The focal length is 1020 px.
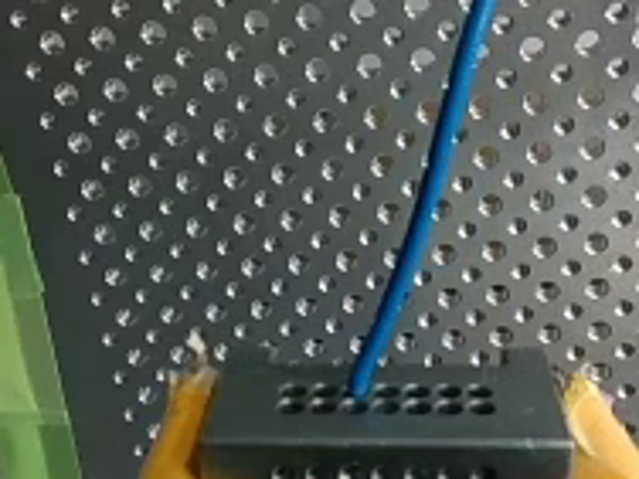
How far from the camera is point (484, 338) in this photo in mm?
426

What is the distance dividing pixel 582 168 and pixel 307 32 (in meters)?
0.116

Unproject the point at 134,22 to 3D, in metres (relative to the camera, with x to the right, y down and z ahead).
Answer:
(-0.069, -0.081, 0.390)

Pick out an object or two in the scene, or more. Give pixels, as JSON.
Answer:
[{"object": "dark connector", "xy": [389, 439]}]

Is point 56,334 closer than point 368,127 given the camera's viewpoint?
No

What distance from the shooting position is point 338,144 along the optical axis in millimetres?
398

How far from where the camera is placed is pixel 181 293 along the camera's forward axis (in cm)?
44.0

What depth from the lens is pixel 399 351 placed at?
17.14 inches

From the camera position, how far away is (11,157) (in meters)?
0.423

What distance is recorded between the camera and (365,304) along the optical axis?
0.427 metres

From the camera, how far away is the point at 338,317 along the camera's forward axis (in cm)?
43.2

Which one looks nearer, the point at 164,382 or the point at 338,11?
the point at 338,11

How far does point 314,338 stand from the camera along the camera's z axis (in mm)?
438

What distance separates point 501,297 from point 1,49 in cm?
22.0

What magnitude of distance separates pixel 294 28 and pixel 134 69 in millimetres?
65

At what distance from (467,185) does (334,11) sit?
8.5 centimetres

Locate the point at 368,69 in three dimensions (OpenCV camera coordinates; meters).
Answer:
(0.019, -0.064, 0.387)
